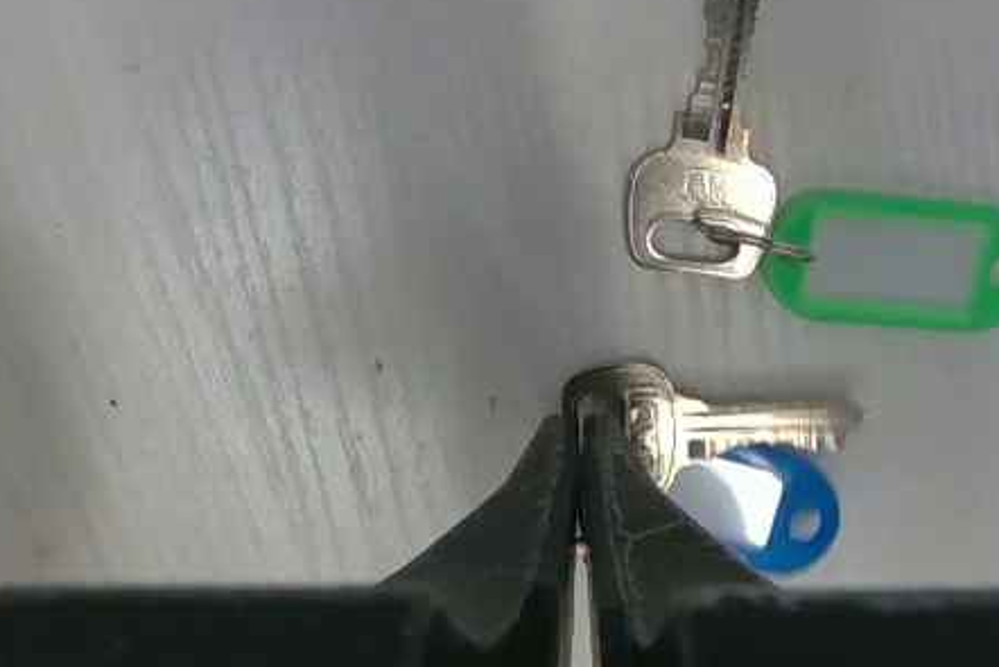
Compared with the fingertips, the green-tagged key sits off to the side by 53 millimeters to the right.
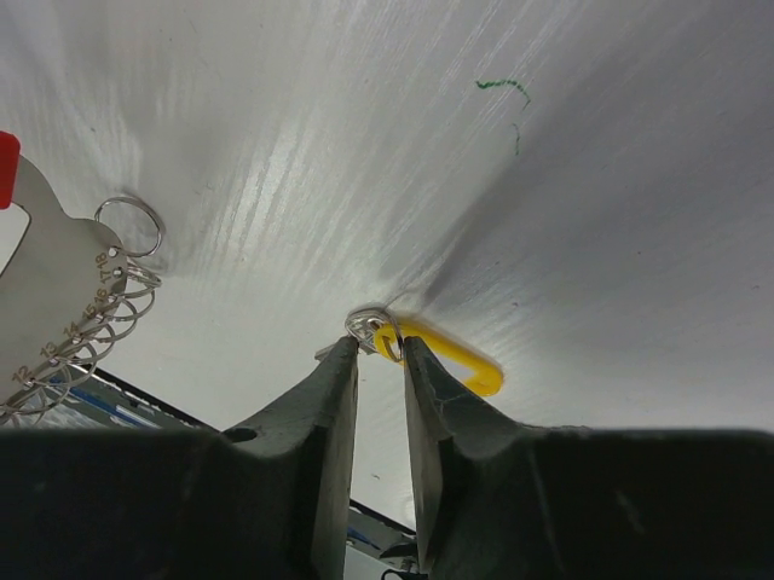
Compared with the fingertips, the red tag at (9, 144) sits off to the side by 93 millimeters to the left.
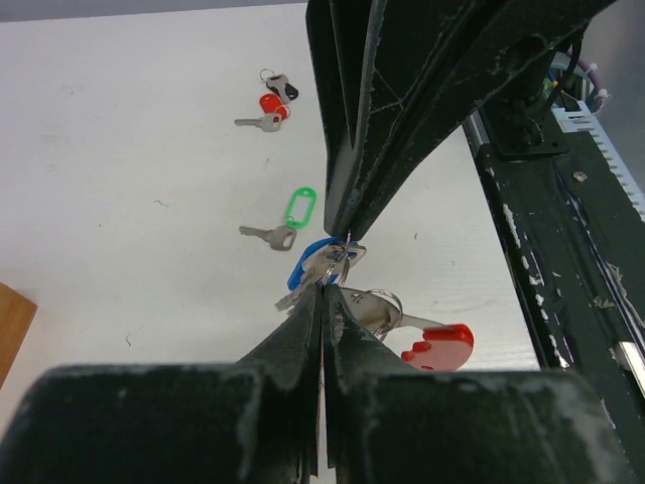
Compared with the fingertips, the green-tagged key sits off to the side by 19 millimeters to the left.
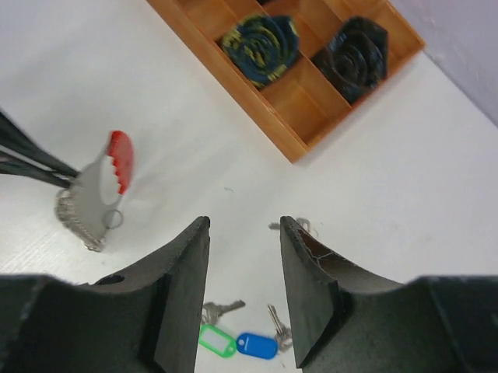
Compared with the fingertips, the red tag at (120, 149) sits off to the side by 106 millimeters to the left.
